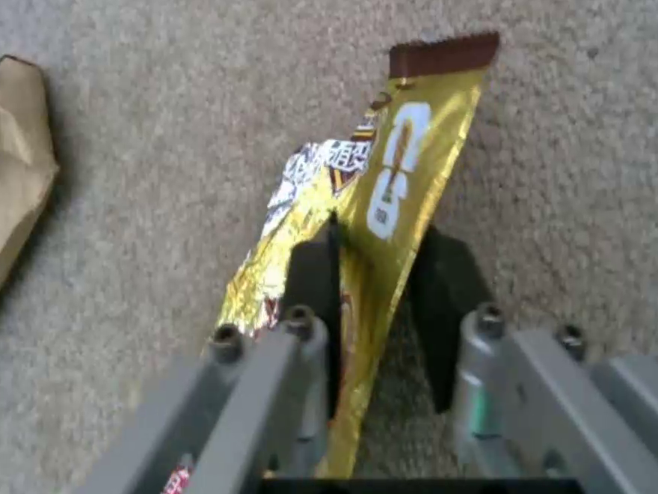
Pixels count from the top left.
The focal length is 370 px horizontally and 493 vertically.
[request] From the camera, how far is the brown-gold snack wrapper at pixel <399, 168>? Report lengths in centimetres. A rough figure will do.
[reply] 10 cm
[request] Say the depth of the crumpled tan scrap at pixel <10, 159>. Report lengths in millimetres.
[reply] 176 mm
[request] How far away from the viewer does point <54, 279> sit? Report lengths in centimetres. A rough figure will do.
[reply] 18 cm
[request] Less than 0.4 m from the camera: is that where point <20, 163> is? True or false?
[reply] True
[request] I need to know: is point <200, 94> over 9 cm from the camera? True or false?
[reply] True
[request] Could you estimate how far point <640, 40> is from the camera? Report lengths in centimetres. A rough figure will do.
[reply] 11 cm
